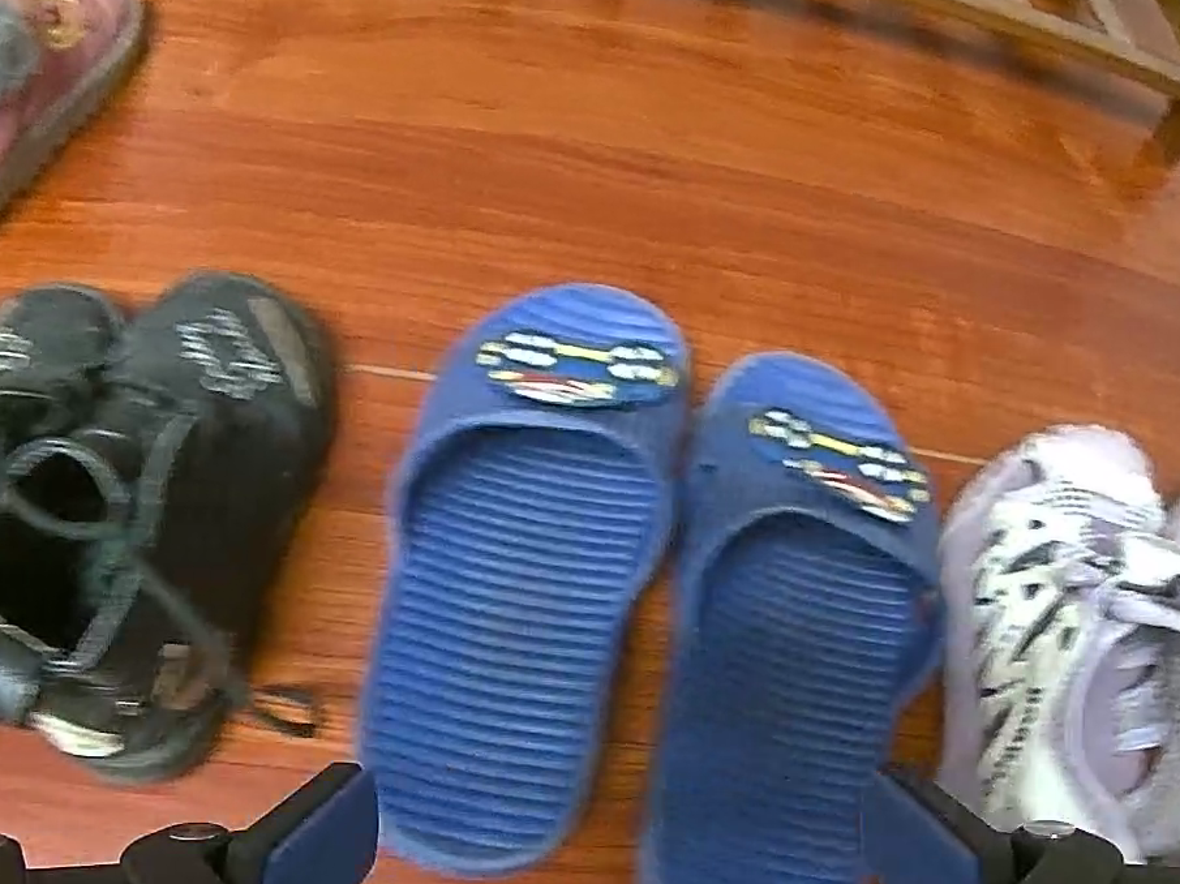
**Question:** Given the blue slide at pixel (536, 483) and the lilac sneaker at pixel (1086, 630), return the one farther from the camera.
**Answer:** the blue slide

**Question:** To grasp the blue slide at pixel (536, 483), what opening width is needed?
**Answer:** 7.2 cm

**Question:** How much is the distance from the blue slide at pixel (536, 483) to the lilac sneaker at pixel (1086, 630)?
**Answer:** 16.6 cm

